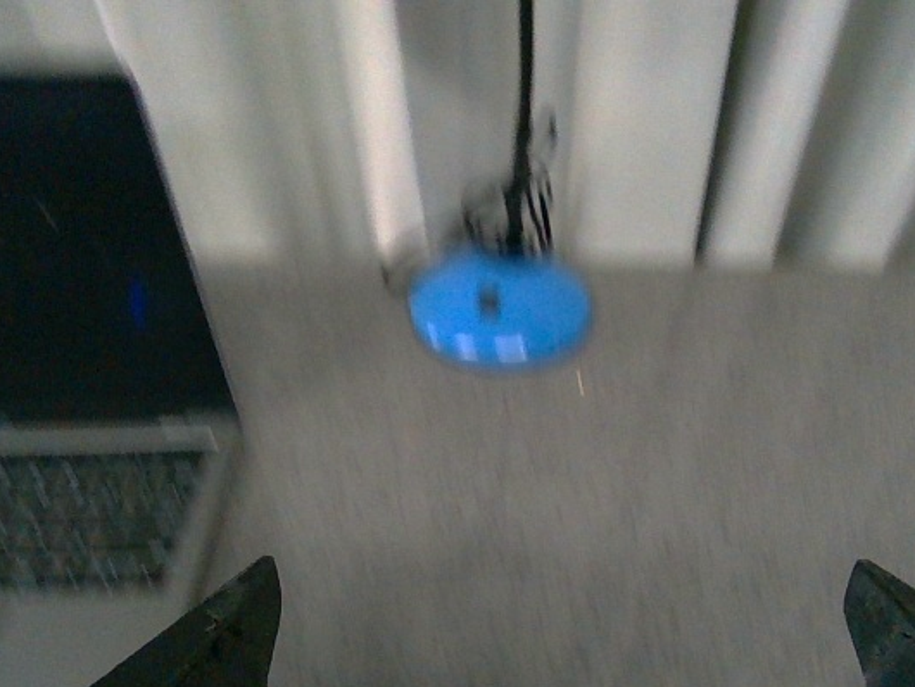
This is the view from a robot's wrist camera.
Compared with the jaws, is the laptop on the left or the right?
Answer:
I'd say left.
What forward distance along the gripper's axis separates the fingertips from the laptop?
Answer:
28.4 centimeters from the fingertips.
